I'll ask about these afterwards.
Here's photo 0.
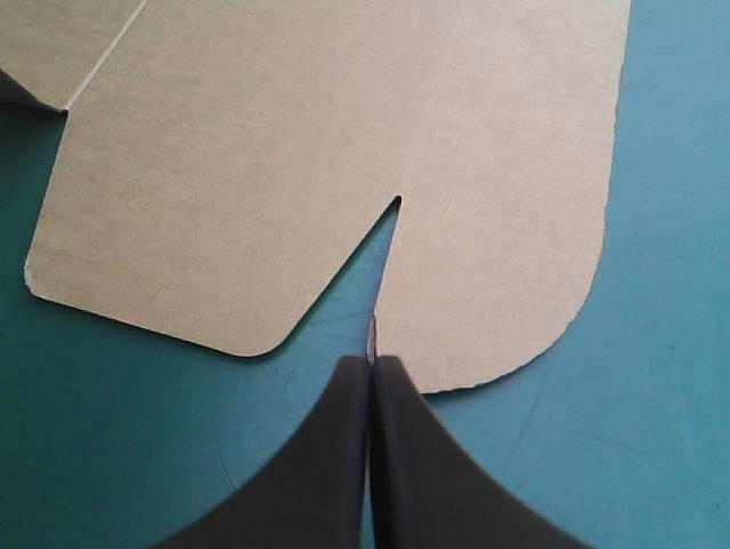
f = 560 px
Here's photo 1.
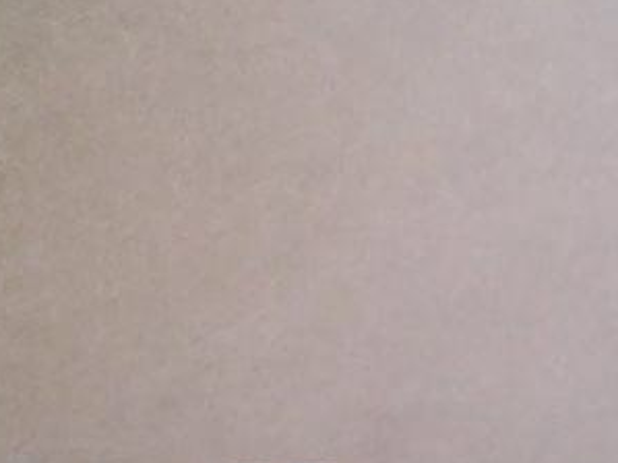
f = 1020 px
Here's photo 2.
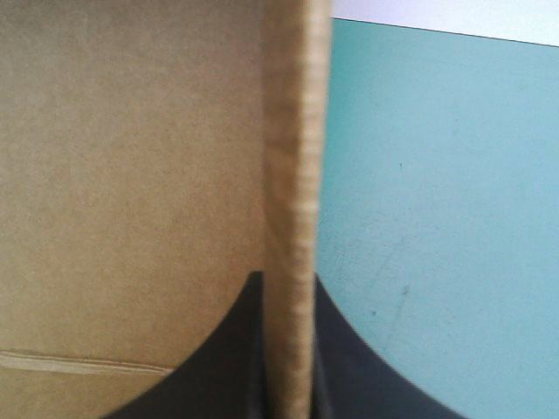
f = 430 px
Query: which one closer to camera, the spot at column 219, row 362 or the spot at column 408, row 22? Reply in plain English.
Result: The spot at column 219, row 362 is closest.
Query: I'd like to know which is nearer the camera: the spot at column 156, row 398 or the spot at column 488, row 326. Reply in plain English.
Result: I'd say the spot at column 156, row 398.
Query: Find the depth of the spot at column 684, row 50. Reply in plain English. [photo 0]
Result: Somewhere near 33.7 centimeters.
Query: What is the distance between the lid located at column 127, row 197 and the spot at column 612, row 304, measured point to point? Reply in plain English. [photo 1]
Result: roughly 13.1 centimeters
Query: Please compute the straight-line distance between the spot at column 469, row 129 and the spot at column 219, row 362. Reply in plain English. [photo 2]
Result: ~49.8 centimeters
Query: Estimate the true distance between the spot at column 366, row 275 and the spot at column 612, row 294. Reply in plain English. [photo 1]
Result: That's roughly 6.5 centimeters.
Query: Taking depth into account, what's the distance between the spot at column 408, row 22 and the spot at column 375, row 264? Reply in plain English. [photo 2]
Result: I get 35.3 centimeters.
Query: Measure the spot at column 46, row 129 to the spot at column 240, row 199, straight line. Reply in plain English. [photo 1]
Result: About 5.7 centimeters apart.
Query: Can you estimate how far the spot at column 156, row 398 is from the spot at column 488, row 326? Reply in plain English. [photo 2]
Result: roughly 41.0 centimeters
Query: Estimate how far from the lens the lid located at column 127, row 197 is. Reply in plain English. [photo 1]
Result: Approximately 27.2 centimeters.
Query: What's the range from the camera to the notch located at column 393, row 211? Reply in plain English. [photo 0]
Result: Looks like 27.0 centimeters.
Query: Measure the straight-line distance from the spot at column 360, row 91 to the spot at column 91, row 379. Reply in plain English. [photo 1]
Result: I get 11.3 centimeters.
